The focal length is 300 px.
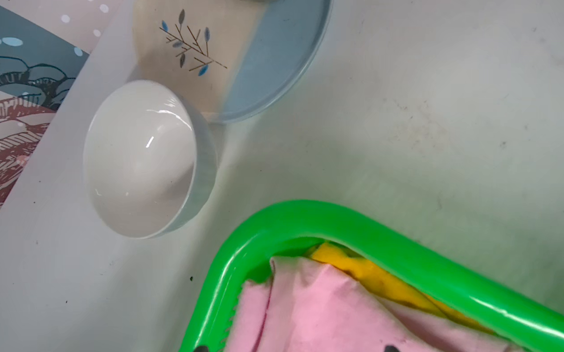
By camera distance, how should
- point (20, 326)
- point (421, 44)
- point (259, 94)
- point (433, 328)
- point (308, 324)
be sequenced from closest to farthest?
1. point (433, 328)
2. point (308, 324)
3. point (421, 44)
4. point (259, 94)
5. point (20, 326)

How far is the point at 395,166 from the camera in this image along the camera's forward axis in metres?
0.229

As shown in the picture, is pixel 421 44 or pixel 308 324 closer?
pixel 308 324

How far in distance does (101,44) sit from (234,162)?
225 millimetres

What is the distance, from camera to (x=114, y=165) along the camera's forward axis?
0.286 m

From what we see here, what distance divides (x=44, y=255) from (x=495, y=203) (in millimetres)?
484

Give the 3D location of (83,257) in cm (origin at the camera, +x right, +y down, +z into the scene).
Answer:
(-23.0, 8.9, 35.4)

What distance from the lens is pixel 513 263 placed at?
19.6 cm

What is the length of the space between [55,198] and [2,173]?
0.368ft

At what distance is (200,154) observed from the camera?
0.776 ft

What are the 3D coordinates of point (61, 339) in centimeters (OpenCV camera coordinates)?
(-26.3, 18.4, 36.0)

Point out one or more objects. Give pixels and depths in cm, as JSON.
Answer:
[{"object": "plate", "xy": [272, 57], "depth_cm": 27.2}, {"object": "white bowl", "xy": [143, 159], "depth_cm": 30.0}]

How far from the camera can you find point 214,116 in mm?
285

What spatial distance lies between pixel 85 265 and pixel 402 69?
1.257ft

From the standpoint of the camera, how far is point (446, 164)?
0.709 ft

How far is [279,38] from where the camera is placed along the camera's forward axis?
0.887 feet

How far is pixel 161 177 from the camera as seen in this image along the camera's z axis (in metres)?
0.302

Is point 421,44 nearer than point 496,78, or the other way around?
point 496,78
